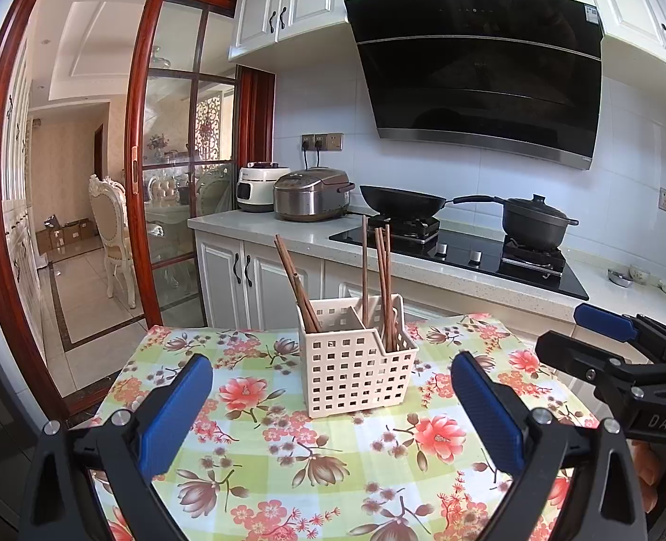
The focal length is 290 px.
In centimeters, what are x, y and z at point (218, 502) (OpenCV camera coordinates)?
(-12.6, 25.3, 22.3)

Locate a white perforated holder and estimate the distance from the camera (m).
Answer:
(359, 368), 0.341 m

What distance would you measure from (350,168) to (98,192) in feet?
6.225

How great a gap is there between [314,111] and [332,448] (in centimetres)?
151.2

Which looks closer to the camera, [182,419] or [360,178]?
[182,419]

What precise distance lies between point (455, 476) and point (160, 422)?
345mm

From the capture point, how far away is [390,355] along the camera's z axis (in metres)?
0.343

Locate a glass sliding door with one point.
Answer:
(178, 154)

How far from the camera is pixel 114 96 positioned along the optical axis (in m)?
3.064

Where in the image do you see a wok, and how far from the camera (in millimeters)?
(404, 201), 866 millimeters

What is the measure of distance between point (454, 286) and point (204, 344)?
0.564m

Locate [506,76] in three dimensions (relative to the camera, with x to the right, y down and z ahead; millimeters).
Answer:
(579, -651, 677)

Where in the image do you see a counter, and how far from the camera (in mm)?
[474,286], 624 mm

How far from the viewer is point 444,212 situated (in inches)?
46.55

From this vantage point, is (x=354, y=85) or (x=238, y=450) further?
(x=354, y=85)

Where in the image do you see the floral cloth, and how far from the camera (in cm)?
(286, 483), 26.2 cm

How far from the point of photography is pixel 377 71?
913 millimetres

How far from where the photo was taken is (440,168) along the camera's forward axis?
1131mm

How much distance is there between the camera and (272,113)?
4.994 ft

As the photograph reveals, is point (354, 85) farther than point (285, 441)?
Yes

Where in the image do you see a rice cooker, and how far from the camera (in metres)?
(312,196), 1.121 metres

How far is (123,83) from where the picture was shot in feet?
9.583

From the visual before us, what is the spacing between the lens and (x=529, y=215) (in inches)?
26.77
